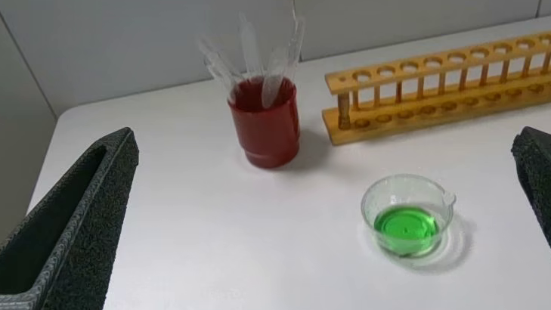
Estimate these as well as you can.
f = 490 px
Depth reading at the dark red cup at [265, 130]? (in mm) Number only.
574
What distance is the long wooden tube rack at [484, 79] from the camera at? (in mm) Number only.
620
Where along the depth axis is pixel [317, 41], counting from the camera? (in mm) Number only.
767
